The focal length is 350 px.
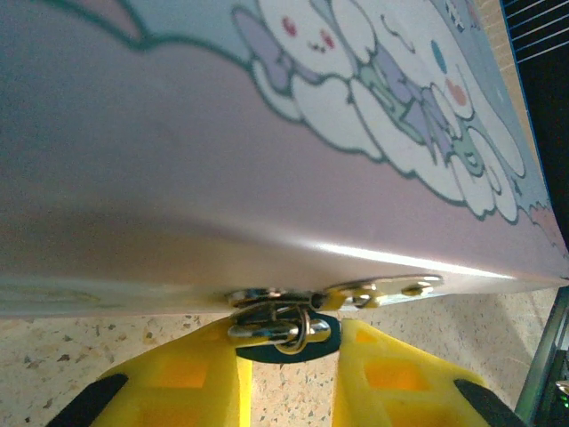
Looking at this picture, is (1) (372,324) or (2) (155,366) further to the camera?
(1) (372,324)

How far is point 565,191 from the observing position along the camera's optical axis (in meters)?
0.557

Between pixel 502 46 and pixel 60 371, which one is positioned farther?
pixel 502 46

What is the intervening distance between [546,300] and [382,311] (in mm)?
364

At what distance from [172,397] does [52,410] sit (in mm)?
57

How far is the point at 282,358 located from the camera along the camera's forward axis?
0.082 metres

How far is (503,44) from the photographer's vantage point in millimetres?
487

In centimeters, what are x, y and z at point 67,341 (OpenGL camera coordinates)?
(-6.0, -3.5, -9.4)

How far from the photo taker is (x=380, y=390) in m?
0.061

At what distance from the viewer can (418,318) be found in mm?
219

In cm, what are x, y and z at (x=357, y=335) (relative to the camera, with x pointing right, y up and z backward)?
(1.7, -2.8, -8.0)

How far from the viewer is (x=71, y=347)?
0.311 feet

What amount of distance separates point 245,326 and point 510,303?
36.1 centimetres

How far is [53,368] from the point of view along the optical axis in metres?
0.091

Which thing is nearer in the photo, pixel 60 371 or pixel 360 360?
pixel 360 360

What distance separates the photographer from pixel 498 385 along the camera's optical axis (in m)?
0.285

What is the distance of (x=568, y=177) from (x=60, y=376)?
0.700 metres

